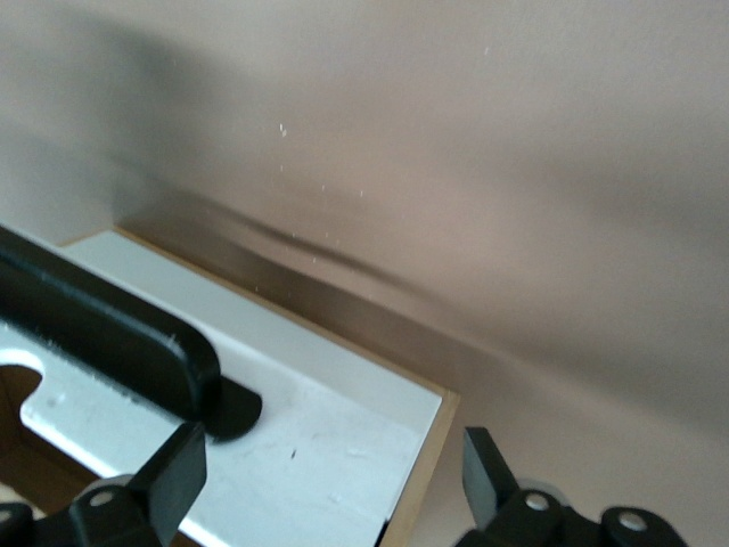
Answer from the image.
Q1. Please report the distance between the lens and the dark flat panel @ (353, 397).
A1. I can't spot any dark flat panel.

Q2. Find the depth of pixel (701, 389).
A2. The distance from the camera to pixel (701, 389) is 243 millimetres.

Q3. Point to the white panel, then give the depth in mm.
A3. (319, 423), 258 millimetres

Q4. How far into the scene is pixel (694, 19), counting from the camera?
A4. Pixel (694, 19) has a depth from the camera of 179 millimetres.

